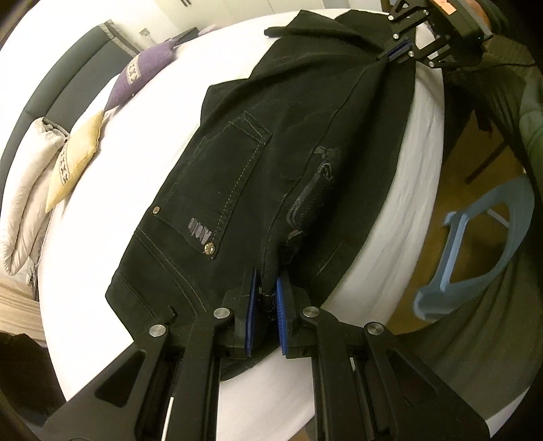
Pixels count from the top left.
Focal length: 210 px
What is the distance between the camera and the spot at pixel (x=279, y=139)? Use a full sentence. The depth of the spot at pixel (x=279, y=139) is 15.9 centimeters.
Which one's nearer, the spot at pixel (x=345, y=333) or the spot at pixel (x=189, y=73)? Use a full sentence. In the comparison between the spot at pixel (x=345, y=333) and the spot at pixel (x=189, y=73), the closer to the camera is the spot at pixel (x=345, y=333).
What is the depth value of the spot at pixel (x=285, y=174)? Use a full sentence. The distance between the lens and the spot at pixel (x=285, y=174) is 14.5 centimeters.
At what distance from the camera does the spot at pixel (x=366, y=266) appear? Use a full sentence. The distance between the camera and the spot at pixel (x=366, y=266) comes out to 12.2 centimeters.
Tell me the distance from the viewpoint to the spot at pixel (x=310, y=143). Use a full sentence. The z-distance from the camera to the spot at pixel (x=310, y=143) is 14.5 centimeters.
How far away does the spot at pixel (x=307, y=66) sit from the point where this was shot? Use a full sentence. The z-distance from the camera to the spot at pixel (x=307, y=66) is 18.6 centimeters.
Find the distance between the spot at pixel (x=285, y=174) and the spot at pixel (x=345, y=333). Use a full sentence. As the crow flies, the spot at pixel (x=285, y=174) to the spot at pixel (x=345, y=333) is 10.9 centimeters.
